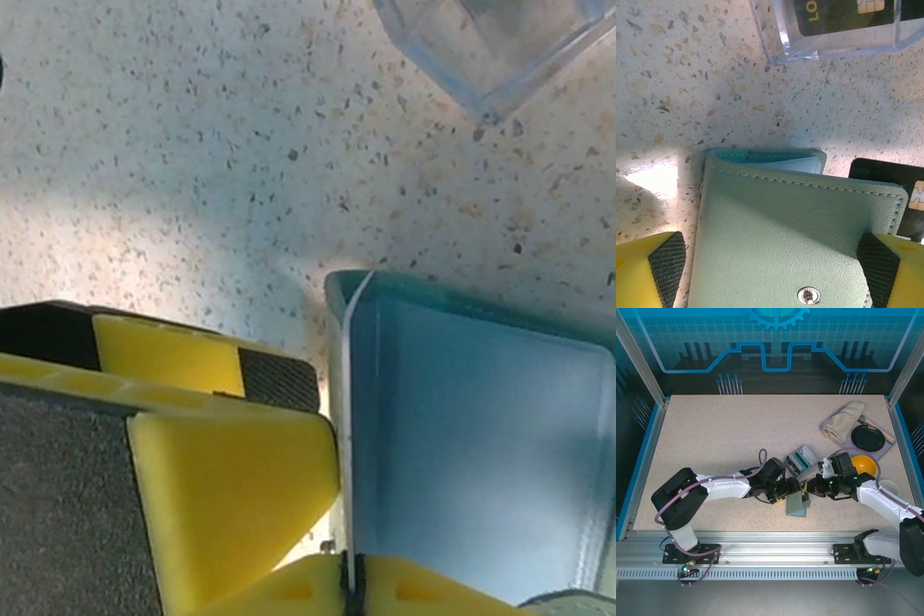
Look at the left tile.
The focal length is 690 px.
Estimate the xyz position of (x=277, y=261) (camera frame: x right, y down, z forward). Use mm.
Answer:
(-9, -14, 213)

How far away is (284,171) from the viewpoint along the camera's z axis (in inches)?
8.03

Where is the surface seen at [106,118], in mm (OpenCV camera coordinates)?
(-78, -74, 276)

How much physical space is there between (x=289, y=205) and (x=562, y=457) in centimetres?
10.6

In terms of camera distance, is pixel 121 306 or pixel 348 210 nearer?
pixel 348 210

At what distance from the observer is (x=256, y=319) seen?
0.23 metres

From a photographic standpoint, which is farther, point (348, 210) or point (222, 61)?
point (222, 61)

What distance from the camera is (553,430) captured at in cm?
14.4

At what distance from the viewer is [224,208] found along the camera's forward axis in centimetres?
22.9

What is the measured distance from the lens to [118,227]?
28.4 centimetres

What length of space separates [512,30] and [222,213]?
0.12 meters

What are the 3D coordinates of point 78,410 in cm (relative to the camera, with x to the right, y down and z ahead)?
(-3.0, 1.3, 9.1)

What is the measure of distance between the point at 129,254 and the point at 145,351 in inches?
4.10

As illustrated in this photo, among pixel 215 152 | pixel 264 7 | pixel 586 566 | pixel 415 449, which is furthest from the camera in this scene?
pixel 215 152

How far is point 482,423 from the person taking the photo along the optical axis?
0.16m

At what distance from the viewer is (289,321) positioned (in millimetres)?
214

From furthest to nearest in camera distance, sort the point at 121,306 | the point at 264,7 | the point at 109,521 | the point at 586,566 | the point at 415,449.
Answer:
the point at 121,306 > the point at 264,7 > the point at 415,449 > the point at 586,566 > the point at 109,521

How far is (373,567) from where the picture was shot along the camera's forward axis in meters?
0.08

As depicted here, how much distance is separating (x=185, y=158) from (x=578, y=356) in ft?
0.50

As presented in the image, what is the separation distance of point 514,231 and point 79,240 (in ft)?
0.71

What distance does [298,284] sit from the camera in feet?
0.68

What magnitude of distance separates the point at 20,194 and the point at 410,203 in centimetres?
25.1

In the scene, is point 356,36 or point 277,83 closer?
point 356,36
